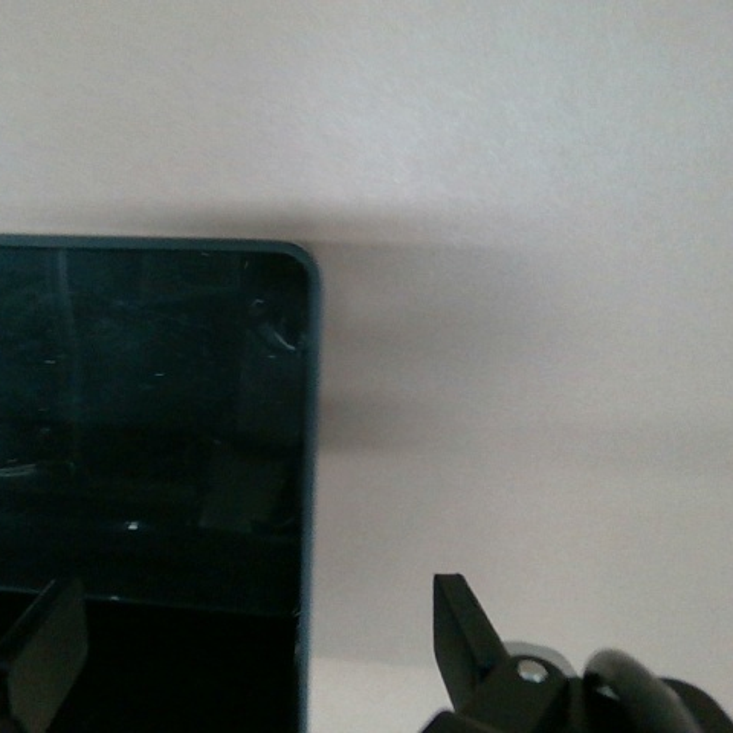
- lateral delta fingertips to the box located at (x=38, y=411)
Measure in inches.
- Left by 5.4 in
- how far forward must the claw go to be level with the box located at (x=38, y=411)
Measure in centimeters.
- 17.9 cm
